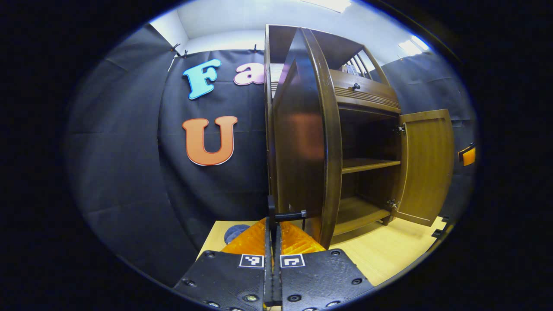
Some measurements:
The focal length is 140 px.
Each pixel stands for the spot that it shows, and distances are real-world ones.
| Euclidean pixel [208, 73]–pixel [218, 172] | 69.0 cm |
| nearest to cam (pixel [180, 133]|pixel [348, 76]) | pixel [348, 76] |
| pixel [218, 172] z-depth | 69.0 cm |
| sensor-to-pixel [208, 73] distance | 63.1 cm |
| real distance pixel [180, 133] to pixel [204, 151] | 18.3 cm |
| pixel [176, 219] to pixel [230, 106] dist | 77.6 cm |
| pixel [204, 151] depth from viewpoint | 66.2 cm |
